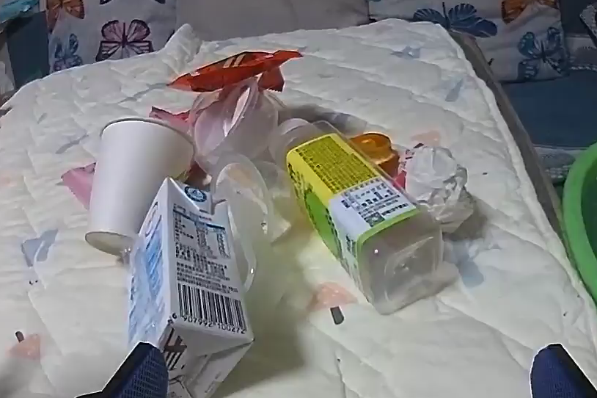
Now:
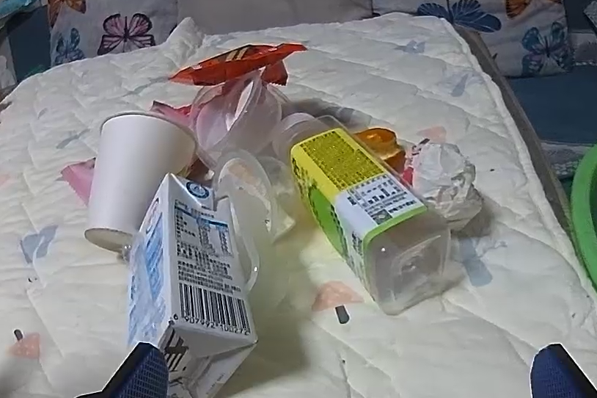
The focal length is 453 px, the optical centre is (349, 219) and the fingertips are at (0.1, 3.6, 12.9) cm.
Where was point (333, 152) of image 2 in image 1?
[328, 157]
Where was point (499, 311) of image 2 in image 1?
[492, 311]
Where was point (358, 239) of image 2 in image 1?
[352, 241]
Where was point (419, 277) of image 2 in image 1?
[413, 277]
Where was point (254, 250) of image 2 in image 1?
[251, 252]
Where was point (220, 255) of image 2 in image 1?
[218, 257]
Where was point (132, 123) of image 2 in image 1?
[131, 128]
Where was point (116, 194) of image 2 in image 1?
[116, 198]
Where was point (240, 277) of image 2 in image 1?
[237, 278]
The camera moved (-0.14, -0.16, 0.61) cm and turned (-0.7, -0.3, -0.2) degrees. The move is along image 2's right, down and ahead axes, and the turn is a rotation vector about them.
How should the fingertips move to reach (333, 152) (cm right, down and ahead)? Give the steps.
Match in image 1: (328, 157)
Lens distortion: small
With the camera's turn undone = (328, 157) rotated by (0.7, 0.3, 0.2) degrees = (331, 151)
Shift in x = 331 − 333 = -2 px, too small to triangulate
Depth by eye ≈ 26.8 cm
Right of the camera = (x − centre x) × depth ÷ focal length = (333 − 349) × 26.8 ÷ 453 = -0.9 cm
Down from the camera = (y − centre y) × depth ÷ focal length = (152 − 219) × 26.8 ÷ 453 = -4.0 cm
From the fingertips = (right, down, depth) − fingertips = (-0.9, -4.0, 26.8) − (0.1, 3.6, 12.9) = (-1.0, -7.6, 13.9) cm
Between the fingers? no
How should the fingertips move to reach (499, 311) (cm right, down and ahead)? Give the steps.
Match in image 1: (492, 311)
Lens distortion: small
With the camera's turn undone = (492, 311) rotated by (0.7, 0.3, 0.2) degrees = (494, 306)
Shift in x = 494 − 499 = -5 px, too small to triangulate
Depth by eye ≈ 23.6 cm
Right of the camera ≈ 8.3 cm
Down from the camera ≈ 5.1 cm
From the fingertips = (right, down, depth) − fingertips = (8.3, 5.1, 23.6) − (0.1, 3.6, 12.9) = (8.2, 1.5, 10.7) cm
Between the fingers? no
